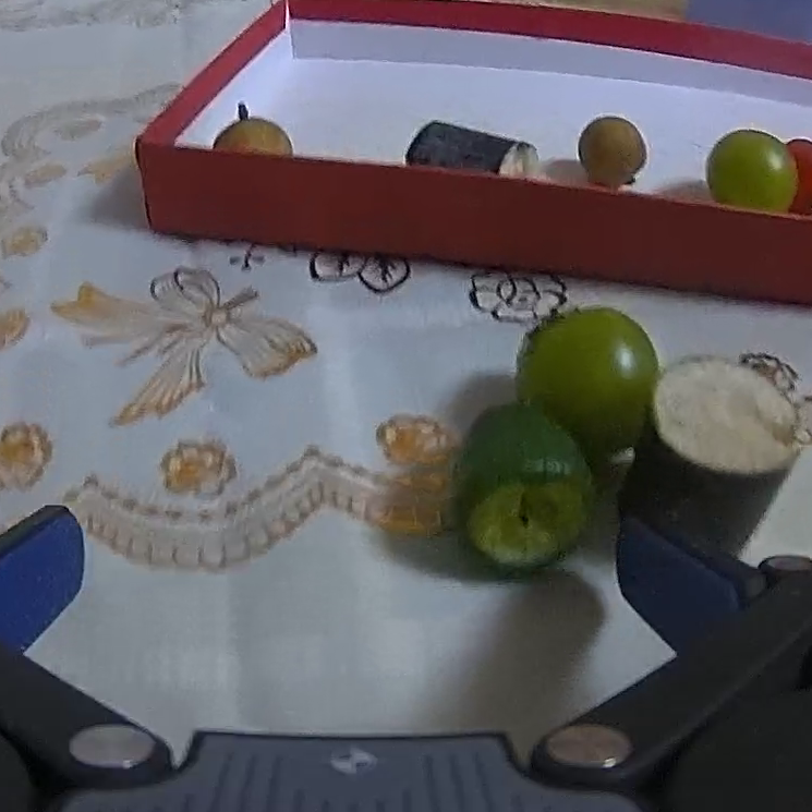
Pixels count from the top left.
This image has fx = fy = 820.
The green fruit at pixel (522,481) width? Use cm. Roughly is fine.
About 3 centimeters.
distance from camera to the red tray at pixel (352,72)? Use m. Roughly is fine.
About 0.38 meters.
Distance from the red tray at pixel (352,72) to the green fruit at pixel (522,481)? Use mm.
About 280 millimeters.
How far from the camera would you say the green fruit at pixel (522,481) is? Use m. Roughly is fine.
About 0.15 meters.
